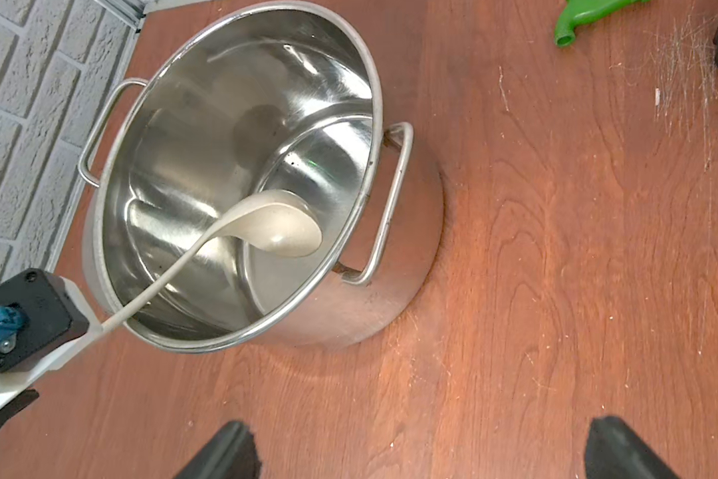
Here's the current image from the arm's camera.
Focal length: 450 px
The forward offset of the pot at <401, 276> from the gripper's fingertips along the tool axis is 0.250 meters.
The lateral shift required before the jaws line up with the pot at <401, 276> is 0.023 meters left.
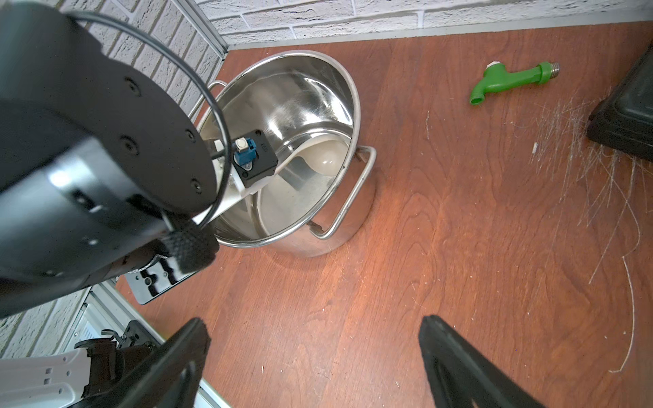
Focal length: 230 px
The forward offset of the pot at <300, 92> from the gripper's fingertips along the tool axis is 0.382 meters.
The lateral shift required before the jaws line up with the green tap fitting at <508, 81> is 0.290 meters right.
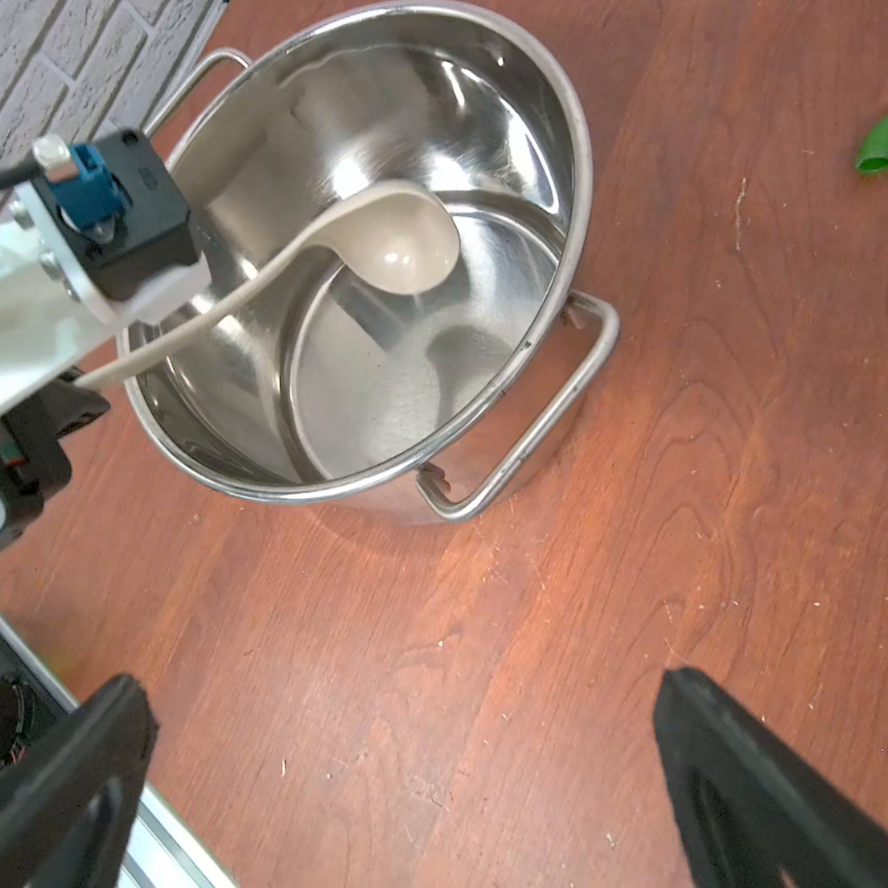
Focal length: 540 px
The forward offset of the steel pot at <573, 174> from the gripper's fingertips along the tool axis is 0.210 meters.
The lateral shift required before the jaws line up with the steel pot at <573, 174> is 0.075 meters right.
